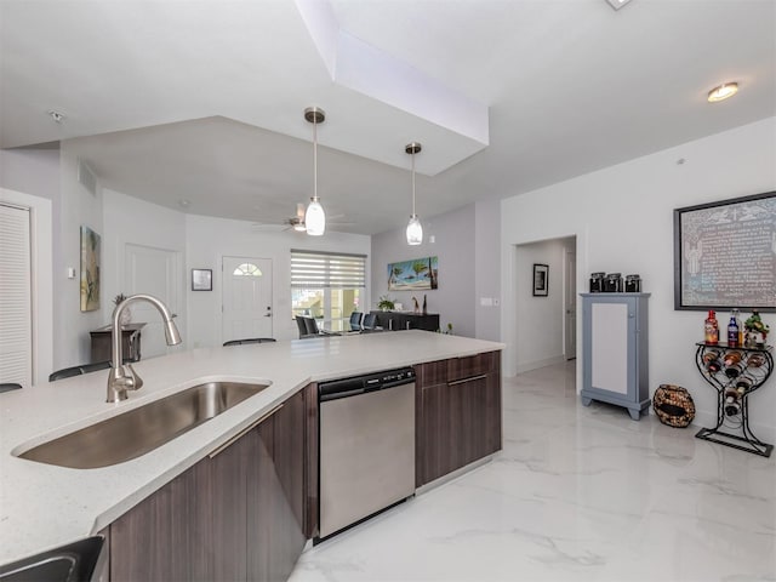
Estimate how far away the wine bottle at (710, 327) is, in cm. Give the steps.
Edge pixels: (711, 309), (711, 344)
Real span ≈ 29.1 cm
Span in pixels = 344 - 309 = 35 px
Focal length ≈ 320 px
Distance = focal length * real span / span in pixels = 320 * 29.1 / 35 = 266.1 cm
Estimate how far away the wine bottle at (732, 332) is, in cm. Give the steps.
Edge pixels: (733, 315), (733, 347)
Real span ≈ 25.5 cm
Span in pixels = 347 - 315 = 32 px
Distance = focal length * real span / span in pixels = 320 * 25.5 / 32 = 255.0 cm
